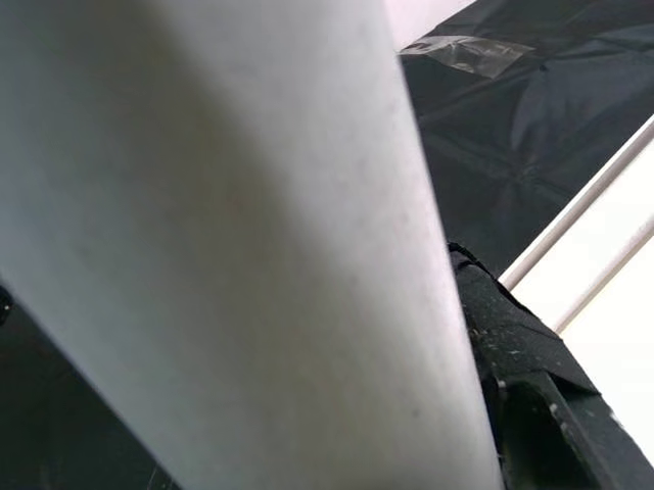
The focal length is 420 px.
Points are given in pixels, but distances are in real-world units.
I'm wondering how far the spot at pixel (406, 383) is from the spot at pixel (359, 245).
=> approximately 2.2 centimetres
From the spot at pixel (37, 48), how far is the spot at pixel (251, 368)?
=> approximately 4.4 centimetres
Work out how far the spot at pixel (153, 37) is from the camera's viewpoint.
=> approximately 4.3 centimetres
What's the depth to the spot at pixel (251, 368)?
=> approximately 5.6 centimetres
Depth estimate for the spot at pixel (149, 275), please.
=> approximately 5.1 centimetres
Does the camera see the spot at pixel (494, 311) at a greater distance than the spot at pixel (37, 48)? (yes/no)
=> yes
